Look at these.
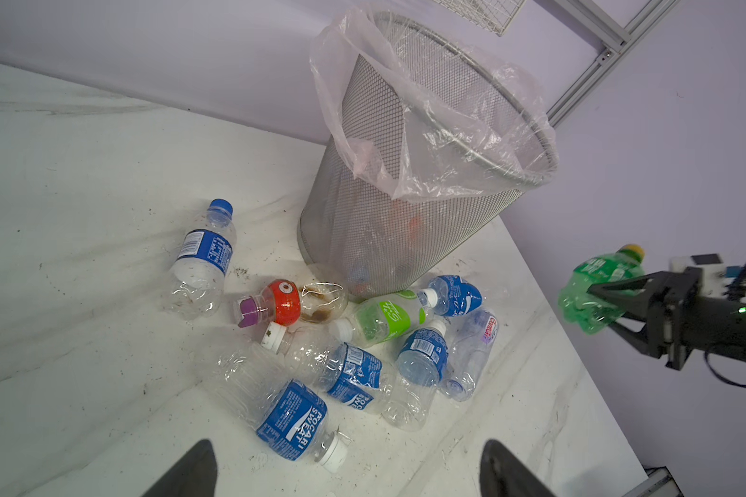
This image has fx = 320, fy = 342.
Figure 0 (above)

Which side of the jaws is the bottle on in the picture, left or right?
Left.
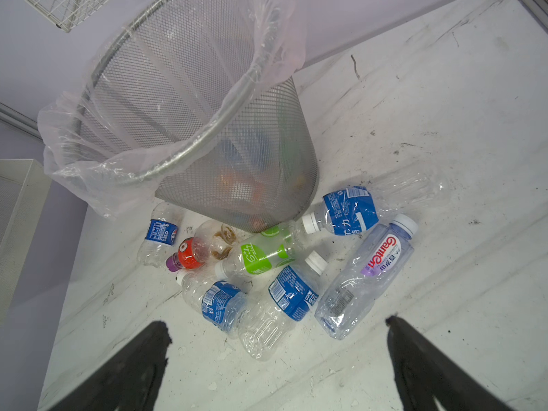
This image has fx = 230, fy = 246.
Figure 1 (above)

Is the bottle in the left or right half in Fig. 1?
Right.
